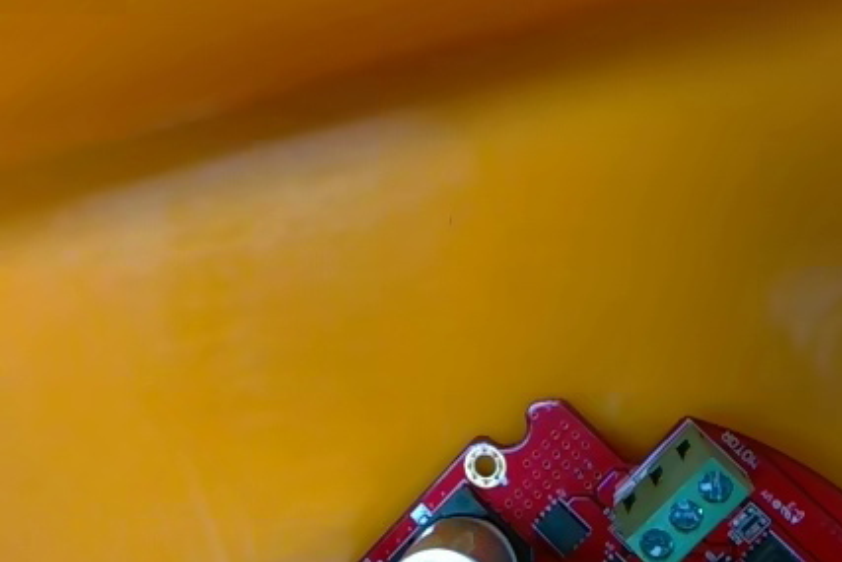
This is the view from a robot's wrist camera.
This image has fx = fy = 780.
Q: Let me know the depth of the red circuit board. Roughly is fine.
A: approx. 4 inches
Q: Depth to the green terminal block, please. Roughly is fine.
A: approx. 4 inches
